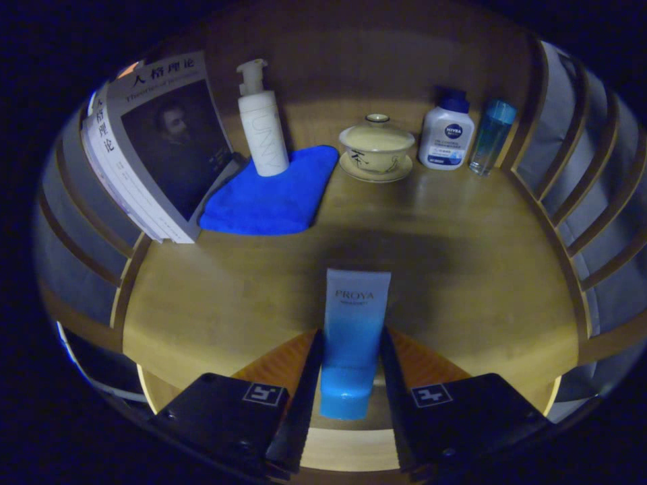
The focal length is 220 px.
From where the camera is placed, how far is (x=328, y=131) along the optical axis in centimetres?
24.1

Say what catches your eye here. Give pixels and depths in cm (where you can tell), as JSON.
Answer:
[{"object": "saucer", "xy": [377, 177], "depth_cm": 22.3}, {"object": "white pump bottle", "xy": [263, 128], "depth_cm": 20.9}, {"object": "clear teal tumbler", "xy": [492, 137]}, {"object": "warm-toned wooden countertop", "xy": [459, 269], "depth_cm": 15.5}, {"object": "folded blue cloth", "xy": [271, 195], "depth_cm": 22.4}, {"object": "portrait cover", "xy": [156, 148]}]

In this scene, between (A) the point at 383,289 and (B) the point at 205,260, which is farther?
(B) the point at 205,260

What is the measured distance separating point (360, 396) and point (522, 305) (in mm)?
158

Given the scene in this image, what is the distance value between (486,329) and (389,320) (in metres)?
0.08

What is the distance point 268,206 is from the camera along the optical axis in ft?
0.70

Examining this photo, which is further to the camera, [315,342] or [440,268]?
[440,268]

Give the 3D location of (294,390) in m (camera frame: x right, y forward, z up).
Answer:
(-0.015, 0.066, -0.067)

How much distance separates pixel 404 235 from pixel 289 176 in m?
0.15

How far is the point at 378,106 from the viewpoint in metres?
0.20

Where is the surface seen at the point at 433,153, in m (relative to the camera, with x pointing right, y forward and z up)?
(0.129, 0.218, 0.127)

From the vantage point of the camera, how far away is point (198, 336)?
153 mm

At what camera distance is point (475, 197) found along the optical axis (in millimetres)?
205

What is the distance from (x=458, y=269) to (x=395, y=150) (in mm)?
142

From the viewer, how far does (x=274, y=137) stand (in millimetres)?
225

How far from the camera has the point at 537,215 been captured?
16.5cm

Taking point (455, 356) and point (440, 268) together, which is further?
point (440, 268)

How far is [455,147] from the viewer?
20.1 cm
